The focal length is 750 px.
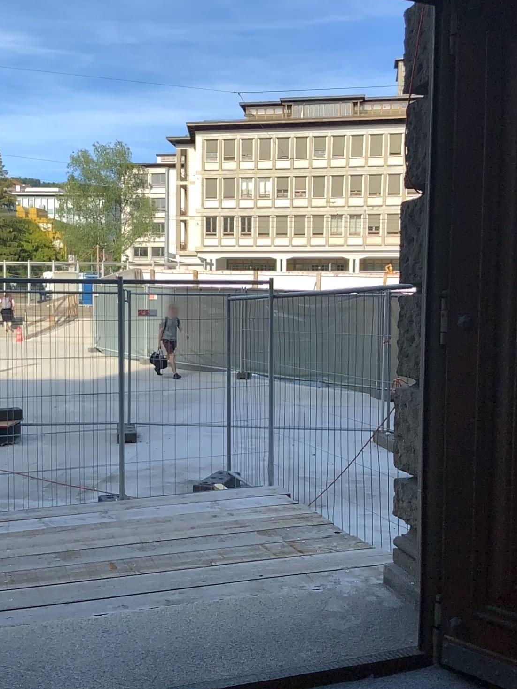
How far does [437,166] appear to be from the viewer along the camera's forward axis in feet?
10.6

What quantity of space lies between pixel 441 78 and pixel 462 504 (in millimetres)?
1787

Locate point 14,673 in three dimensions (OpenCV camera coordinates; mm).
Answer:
(-994, 1344, 3052)

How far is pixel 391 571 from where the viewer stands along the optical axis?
418 centimetres

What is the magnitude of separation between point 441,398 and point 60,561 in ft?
8.10

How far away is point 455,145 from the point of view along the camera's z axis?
10.3 feet

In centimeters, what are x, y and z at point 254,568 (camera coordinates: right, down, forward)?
(-2, 130, 437)

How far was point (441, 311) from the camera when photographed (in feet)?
10.6

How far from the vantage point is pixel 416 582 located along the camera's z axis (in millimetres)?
3551

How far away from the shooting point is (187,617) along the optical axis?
3.65m

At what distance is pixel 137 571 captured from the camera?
4.27 metres

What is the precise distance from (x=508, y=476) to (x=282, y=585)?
62.8 inches

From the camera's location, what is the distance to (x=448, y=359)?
3222 millimetres

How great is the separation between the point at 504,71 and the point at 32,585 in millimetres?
3398

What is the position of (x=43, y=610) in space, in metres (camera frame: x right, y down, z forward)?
(-1.07, 1.32, 3.70)

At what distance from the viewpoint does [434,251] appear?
3297 mm
